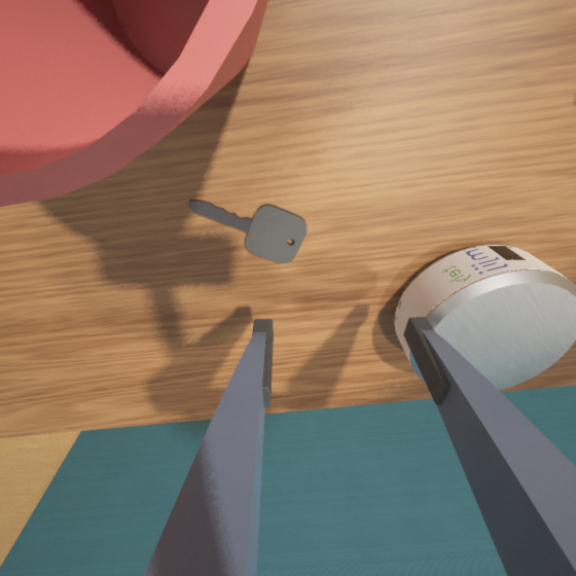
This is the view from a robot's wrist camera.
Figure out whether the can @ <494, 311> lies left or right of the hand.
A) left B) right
B) right
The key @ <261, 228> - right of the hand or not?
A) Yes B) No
B) No
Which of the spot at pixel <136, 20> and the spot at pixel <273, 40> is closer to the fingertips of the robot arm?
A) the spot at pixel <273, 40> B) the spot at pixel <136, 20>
A) the spot at pixel <273, 40>
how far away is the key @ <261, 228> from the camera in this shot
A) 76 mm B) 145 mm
B) 145 mm
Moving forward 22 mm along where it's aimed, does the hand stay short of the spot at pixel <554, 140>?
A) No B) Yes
B) Yes
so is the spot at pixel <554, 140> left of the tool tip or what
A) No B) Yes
A) No
